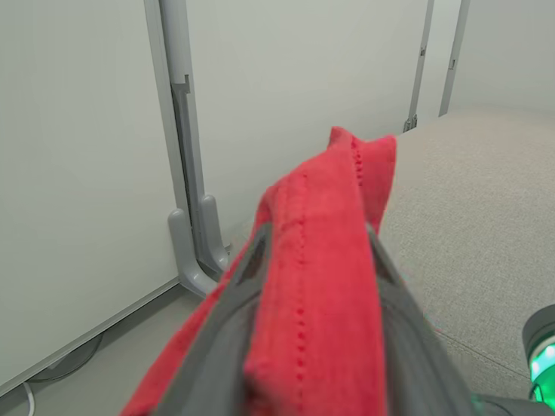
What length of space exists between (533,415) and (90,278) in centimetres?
72.3

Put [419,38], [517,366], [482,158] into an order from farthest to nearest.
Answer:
1. [419,38]
2. [482,158]
3. [517,366]

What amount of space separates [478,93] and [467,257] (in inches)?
44.13

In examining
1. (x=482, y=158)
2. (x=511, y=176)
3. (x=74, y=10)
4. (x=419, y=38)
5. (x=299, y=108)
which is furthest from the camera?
(x=419, y=38)

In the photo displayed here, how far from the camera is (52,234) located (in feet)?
2.054

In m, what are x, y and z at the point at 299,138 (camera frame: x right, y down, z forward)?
(0.063, -0.191, 1.007)

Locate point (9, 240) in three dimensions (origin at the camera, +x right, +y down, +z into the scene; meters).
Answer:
(-0.391, 0.047, 0.582)

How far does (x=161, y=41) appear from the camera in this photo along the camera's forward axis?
2.134 ft

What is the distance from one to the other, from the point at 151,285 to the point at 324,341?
806 millimetres

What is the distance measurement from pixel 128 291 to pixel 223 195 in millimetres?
281

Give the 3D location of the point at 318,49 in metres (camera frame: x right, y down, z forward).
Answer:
(0.106, -0.408, 0.931)

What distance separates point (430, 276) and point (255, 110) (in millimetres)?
583

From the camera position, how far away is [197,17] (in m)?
0.675

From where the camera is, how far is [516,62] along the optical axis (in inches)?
44.99

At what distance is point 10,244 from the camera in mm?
585

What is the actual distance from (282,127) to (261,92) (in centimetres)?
12.0

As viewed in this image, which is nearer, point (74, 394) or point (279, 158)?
point (74, 394)

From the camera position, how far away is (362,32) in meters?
1.037

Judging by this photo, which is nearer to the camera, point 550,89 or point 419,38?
point 550,89

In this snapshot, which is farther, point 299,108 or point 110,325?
point 299,108

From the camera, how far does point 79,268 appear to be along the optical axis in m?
0.679

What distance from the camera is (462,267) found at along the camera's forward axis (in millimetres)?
411

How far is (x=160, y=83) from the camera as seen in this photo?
67.2cm
